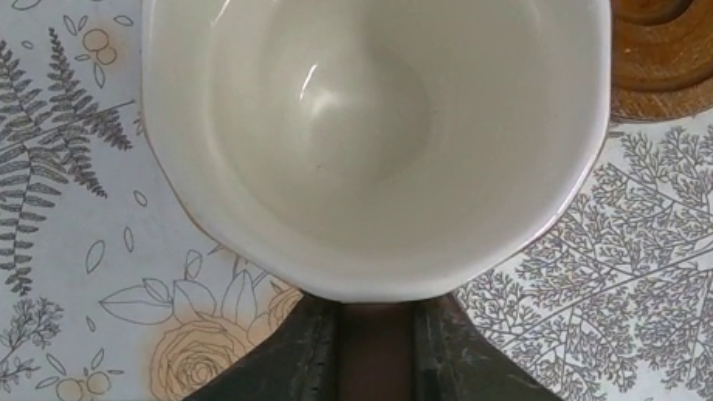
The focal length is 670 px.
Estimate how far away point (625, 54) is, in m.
0.239
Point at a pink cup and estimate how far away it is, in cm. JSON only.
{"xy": [375, 68], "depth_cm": 13.7}
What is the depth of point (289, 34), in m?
0.128
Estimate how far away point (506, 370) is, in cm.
9.1
